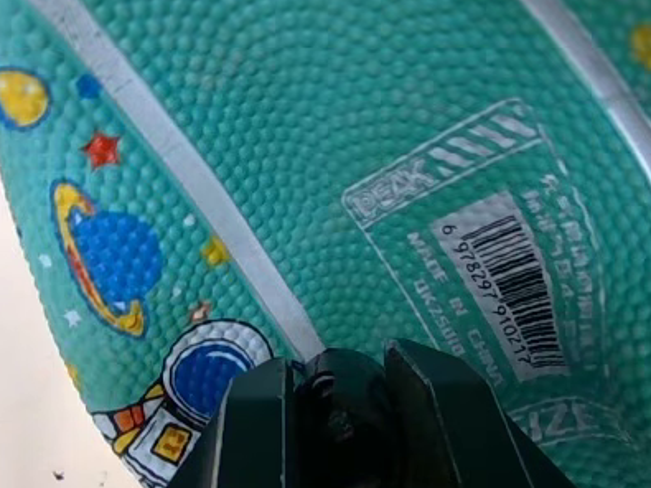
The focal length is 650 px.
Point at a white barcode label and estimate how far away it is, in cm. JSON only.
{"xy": [490, 239], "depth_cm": 8.9}
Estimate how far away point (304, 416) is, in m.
0.09
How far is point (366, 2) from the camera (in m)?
0.08
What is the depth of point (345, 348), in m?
0.10
